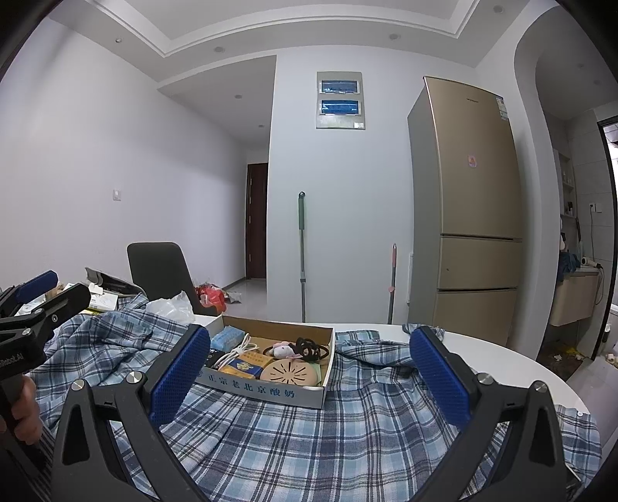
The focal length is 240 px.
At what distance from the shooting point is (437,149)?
889mm

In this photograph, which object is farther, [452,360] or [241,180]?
[241,180]

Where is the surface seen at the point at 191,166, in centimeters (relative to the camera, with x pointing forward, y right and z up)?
(250.0, -142.5, 111.5)

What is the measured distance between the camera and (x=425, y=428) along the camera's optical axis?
201 mm

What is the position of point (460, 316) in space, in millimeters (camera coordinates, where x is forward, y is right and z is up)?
(942, 727, -278)

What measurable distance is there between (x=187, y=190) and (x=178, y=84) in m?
1.269

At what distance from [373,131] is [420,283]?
1.012 meters

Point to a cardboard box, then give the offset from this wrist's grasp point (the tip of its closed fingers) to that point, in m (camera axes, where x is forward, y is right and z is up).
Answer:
(267, 390), offset (0.141, -0.054, -0.135)

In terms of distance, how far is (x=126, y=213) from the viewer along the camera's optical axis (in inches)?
62.11

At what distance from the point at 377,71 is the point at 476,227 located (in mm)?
1341

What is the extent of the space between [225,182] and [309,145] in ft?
7.954

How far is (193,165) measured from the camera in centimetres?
252.9

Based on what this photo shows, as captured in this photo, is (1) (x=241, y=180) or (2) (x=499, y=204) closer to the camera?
(2) (x=499, y=204)

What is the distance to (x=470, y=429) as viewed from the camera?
1.69 inches

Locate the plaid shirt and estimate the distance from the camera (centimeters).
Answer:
(309,436), 21.4 centimeters

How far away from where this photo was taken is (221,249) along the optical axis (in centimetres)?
346.9

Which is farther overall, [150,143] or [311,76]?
[150,143]

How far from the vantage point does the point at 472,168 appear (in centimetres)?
85.4

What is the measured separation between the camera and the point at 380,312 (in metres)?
1.485
